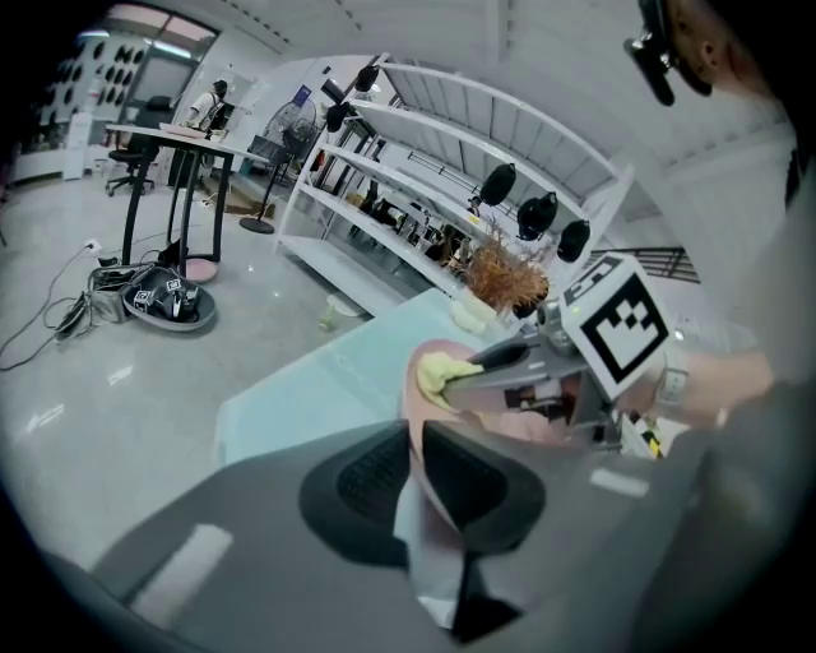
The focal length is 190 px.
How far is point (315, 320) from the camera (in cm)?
118.9
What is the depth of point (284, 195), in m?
2.180
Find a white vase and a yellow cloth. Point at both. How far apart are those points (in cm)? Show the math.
White vase: at (472, 314), depth ~ 42.6 cm
Yellow cloth: at (437, 367), depth ~ 17.7 cm
Offset in the image plane ~ 13.1 cm
Depth offset = 42.6 - 17.7 = 24.9 cm
Total distance = sqrt(offset in the image plane**2 + depth offset**2) = sqrt(13.1**2 + 24.9**2) = 28.1 cm
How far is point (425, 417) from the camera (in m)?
0.159
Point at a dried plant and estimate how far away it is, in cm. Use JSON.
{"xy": [505, 279], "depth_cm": 36.0}
